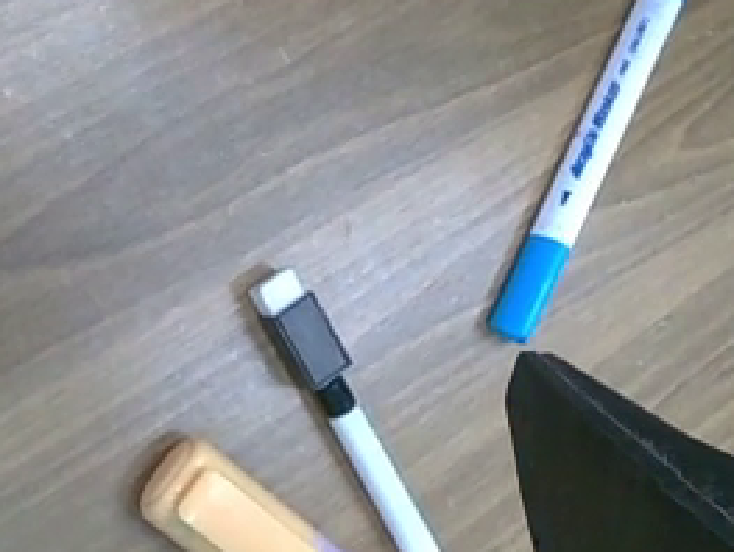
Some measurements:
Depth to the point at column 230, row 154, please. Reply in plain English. It's about 0.279 m away.
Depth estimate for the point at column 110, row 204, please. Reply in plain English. About 0.263 m from the camera.
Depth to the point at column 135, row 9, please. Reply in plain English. I'd say 0.265 m.
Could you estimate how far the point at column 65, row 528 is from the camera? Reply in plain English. Its depth is about 0.260 m.
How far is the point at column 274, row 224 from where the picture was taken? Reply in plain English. Roughly 0.286 m from the viewpoint.
